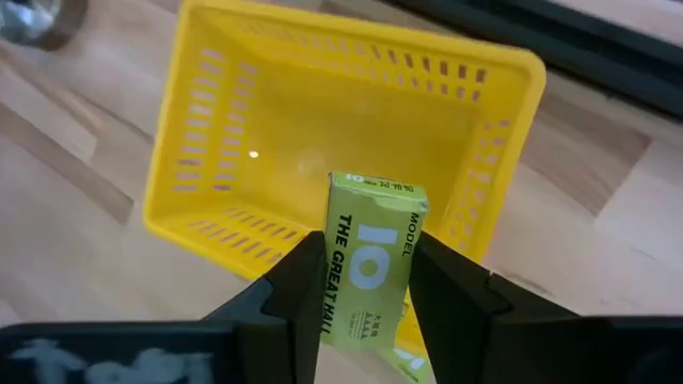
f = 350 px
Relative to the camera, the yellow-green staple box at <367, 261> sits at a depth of 9 cm.
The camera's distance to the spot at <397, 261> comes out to 9 cm.
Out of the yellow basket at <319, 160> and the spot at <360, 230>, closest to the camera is the spot at <360, 230>.
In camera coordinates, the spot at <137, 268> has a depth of 26 cm.
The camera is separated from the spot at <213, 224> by 18 cm.
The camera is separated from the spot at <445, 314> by 8 cm.
